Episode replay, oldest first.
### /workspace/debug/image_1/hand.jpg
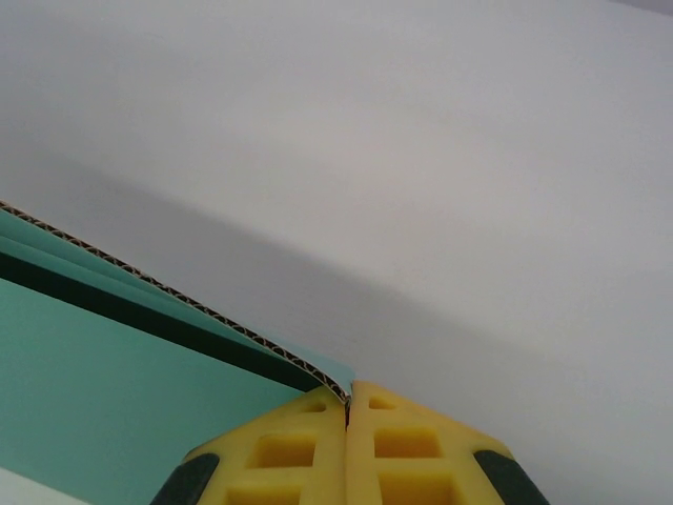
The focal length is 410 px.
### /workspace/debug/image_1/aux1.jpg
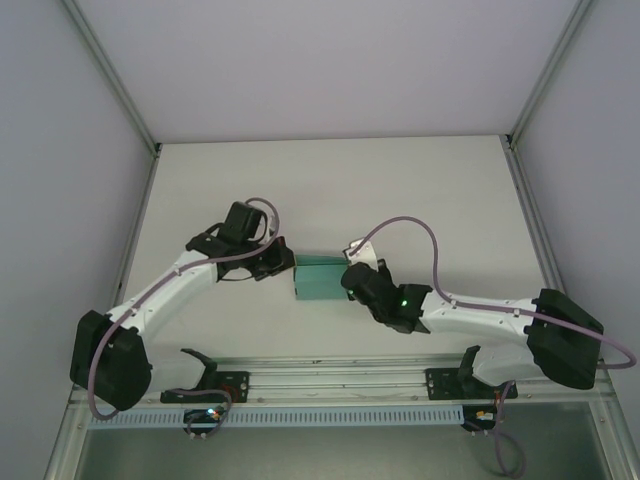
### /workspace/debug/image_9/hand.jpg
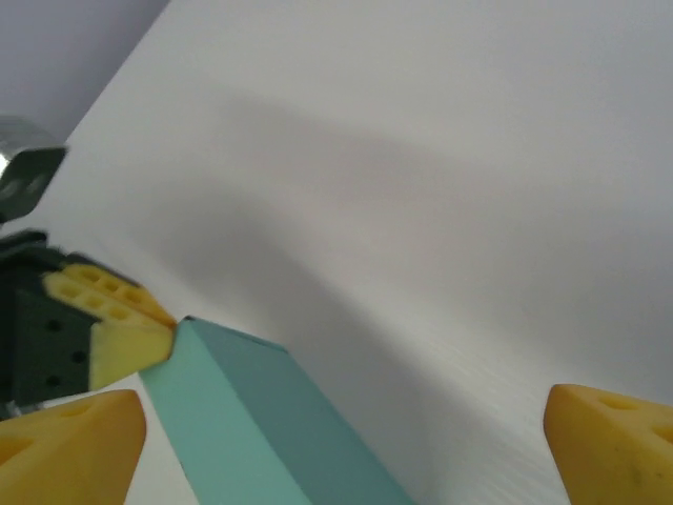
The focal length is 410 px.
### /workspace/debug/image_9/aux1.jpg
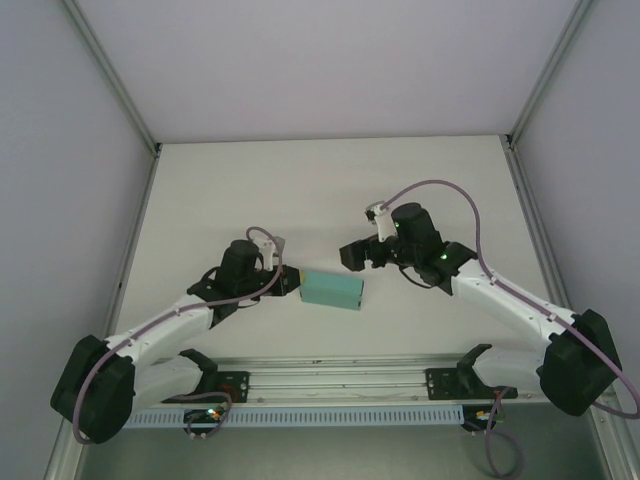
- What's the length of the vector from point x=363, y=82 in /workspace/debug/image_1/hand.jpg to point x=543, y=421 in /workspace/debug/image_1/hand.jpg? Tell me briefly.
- The vector from point x=363, y=82 in /workspace/debug/image_1/hand.jpg to point x=543, y=421 in /workspace/debug/image_1/hand.jpg has a length of 27.7cm.
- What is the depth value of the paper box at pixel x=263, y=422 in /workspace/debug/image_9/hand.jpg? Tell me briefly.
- The camera sees the paper box at pixel x=263, y=422 in /workspace/debug/image_9/hand.jpg at a depth of 18.0cm.
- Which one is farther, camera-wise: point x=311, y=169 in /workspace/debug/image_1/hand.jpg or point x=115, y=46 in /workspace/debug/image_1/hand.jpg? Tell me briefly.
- As for point x=311, y=169 in /workspace/debug/image_1/hand.jpg and point x=115, y=46 in /workspace/debug/image_1/hand.jpg, the farther away is point x=115, y=46 in /workspace/debug/image_1/hand.jpg.
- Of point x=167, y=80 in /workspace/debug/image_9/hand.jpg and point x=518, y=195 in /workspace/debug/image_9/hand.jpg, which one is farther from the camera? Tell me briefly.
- Of the two, point x=518, y=195 in /workspace/debug/image_9/hand.jpg and point x=167, y=80 in /workspace/debug/image_9/hand.jpg, the farther is point x=167, y=80 in /workspace/debug/image_9/hand.jpg.
